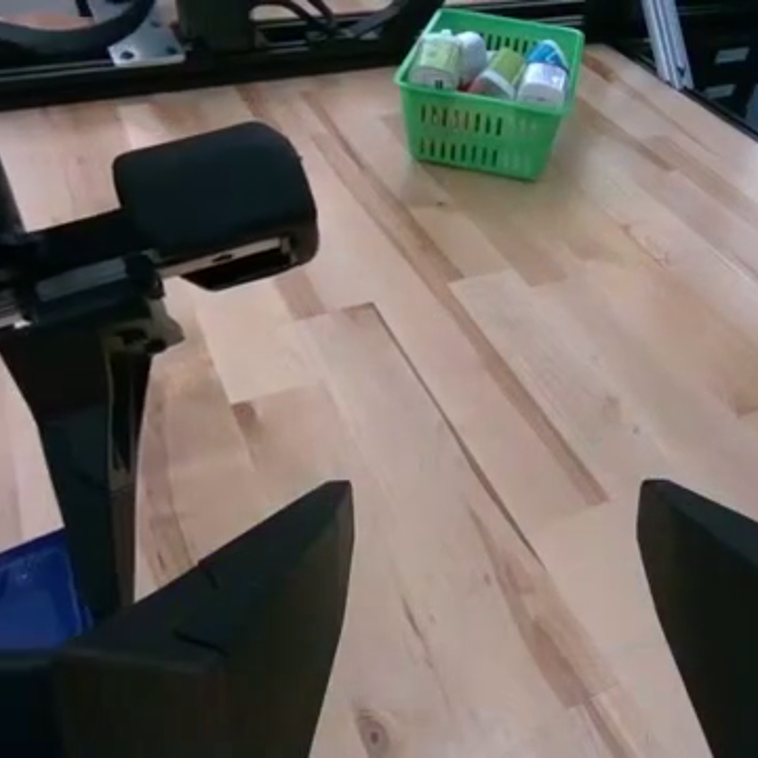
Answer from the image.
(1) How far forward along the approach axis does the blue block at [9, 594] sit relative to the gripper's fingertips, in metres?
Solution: 0.030 metres
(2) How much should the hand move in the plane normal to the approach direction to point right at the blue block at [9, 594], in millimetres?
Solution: Left by 107 millimetres, down by 41 millimetres
